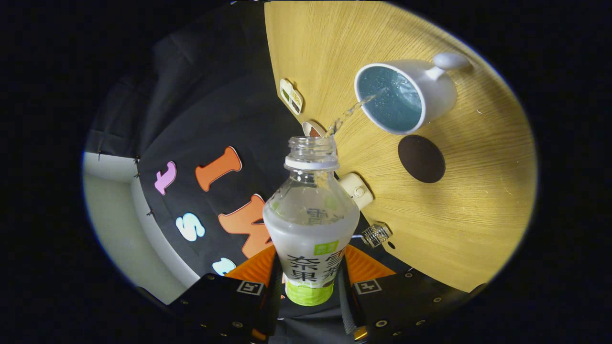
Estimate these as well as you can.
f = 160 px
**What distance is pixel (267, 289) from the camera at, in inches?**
Somewhere near 3in.

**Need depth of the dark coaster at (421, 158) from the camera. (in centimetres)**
Somewhere near 23cm.

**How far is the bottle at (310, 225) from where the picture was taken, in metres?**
I'd estimate 0.08m.

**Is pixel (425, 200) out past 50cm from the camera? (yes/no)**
no

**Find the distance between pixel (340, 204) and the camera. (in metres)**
It's 0.09m away.

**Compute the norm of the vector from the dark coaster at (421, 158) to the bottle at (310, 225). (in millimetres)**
The distance is about 264mm.

